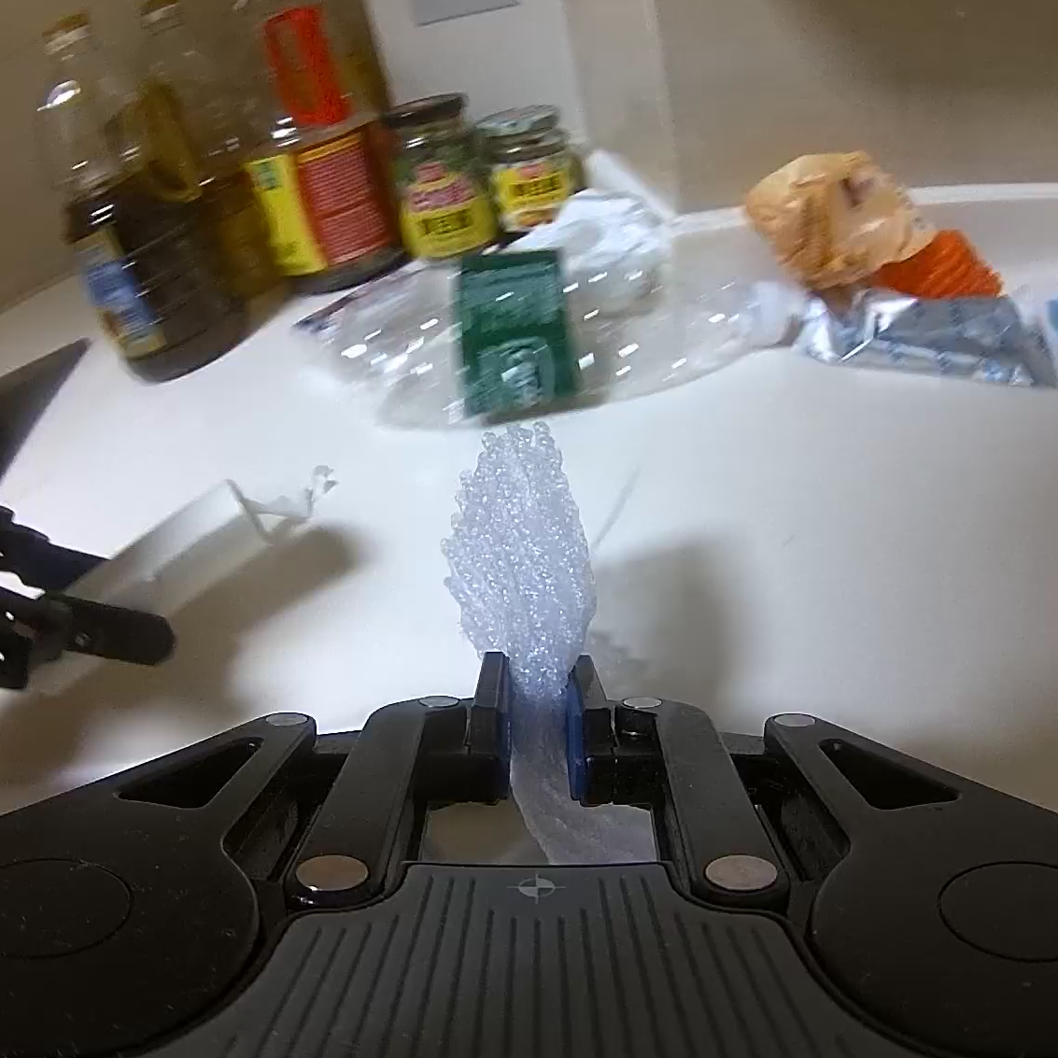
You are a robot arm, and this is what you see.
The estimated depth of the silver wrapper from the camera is 293 mm.
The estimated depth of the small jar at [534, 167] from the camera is 455 mm.
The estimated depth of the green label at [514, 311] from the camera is 324 mm.
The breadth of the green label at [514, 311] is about 50 mm.
